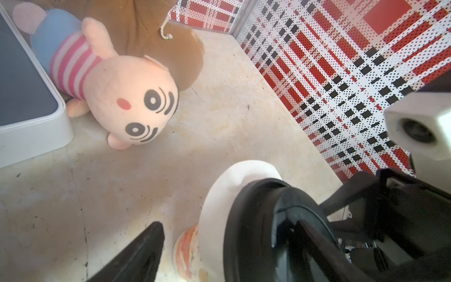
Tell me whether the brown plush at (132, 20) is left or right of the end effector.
left
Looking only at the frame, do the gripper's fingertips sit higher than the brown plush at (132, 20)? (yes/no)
no
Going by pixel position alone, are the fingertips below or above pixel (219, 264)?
above
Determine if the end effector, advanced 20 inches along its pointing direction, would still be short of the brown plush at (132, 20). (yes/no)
no
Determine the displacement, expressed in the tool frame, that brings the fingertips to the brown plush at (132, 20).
left: 5.4 inches; up: 5.1 inches; forward: 8.4 inches
